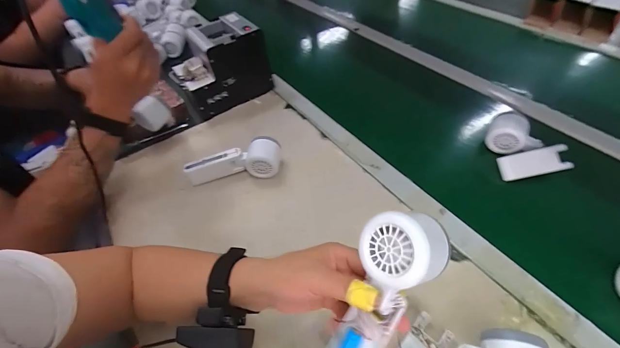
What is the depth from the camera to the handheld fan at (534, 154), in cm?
50.1
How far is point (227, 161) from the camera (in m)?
0.490
